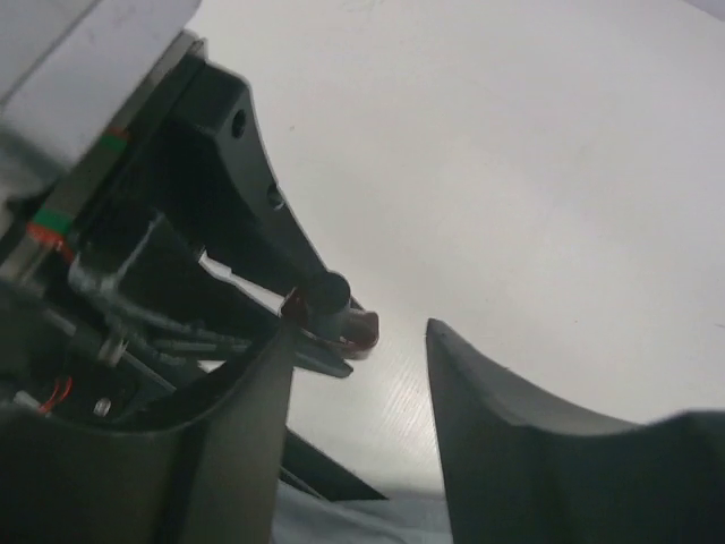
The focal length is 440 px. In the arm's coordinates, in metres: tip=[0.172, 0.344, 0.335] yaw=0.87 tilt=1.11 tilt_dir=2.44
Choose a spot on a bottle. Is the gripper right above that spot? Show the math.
Bottle: at (360, 329)
Where the gripper would land: (359, 336)
Error right in the picture ≈ 0.000 m
Error up in the picture ≈ 0.003 m
Picture right, in the arm's axes = (cos(yaw), sin(yaw)) = (cos(0.87), sin(0.87)) = (0.645, 0.764)
Picture up, in the arm's axes = (-sin(yaw), cos(yaw)) = (-0.764, 0.645)
Move = error right × picture right + error up × picture up = 0.000 × (0.645, 0.764) + 0.003 × (-0.764, 0.645) = (-0.002, 0.002) m
Target = tip + move = (0.172, 0.344) + (-0.002, 0.002) = (0.170, 0.346) m
Distance to move = √((-0.002)² + 0.002²) = 0.003 m
Lined up (within 0.02 m)? 0.003 < 0.02, so yes
